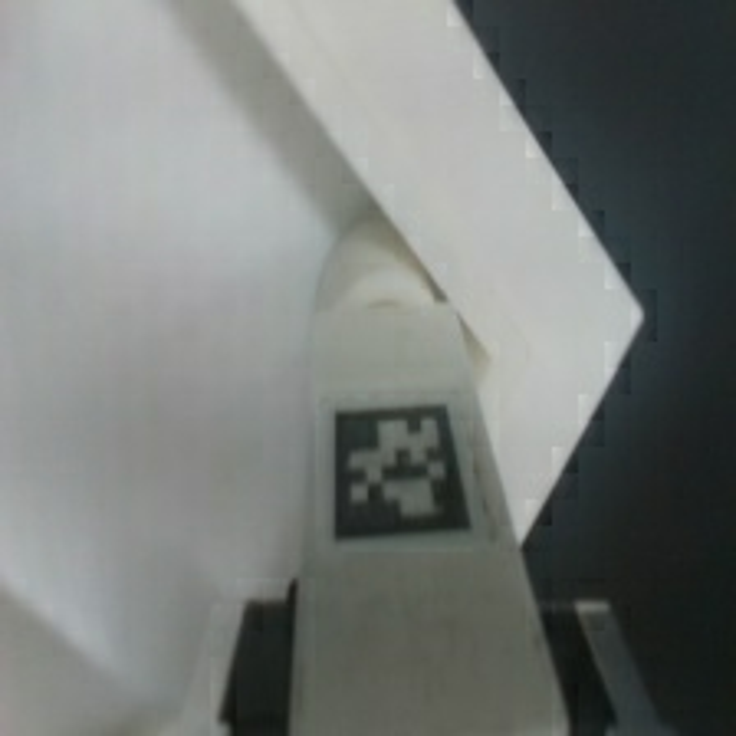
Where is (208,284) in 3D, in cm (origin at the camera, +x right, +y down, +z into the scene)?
(-4.5, -1.2, 14.1)

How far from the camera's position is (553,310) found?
123mm

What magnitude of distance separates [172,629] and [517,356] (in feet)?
0.384

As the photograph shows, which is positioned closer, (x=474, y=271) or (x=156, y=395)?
(x=474, y=271)

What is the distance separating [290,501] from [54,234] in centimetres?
7.5

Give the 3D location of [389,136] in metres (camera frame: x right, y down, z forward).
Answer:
(0.003, -0.027, 0.110)

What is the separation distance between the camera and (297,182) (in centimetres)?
13.7

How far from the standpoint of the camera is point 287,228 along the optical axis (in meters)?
0.139

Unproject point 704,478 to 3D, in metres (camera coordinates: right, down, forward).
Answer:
(0.110, 0.022, 0.173)

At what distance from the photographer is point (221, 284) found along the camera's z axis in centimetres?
14.1

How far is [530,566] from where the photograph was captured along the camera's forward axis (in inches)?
6.91

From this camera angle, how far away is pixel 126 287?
0.457 feet

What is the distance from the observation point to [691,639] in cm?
18.9

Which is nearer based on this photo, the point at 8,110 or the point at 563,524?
the point at 8,110

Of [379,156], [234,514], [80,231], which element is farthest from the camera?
[234,514]

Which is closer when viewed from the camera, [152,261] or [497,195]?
[497,195]

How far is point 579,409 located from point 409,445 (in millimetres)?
66

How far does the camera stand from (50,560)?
15.6 cm

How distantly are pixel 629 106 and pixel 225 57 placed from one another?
10.7cm

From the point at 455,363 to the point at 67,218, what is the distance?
0.104 metres

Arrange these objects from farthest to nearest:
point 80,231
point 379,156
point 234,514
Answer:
point 234,514, point 80,231, point 379,156

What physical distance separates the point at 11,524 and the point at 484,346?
13.9 cm

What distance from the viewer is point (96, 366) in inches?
5.65
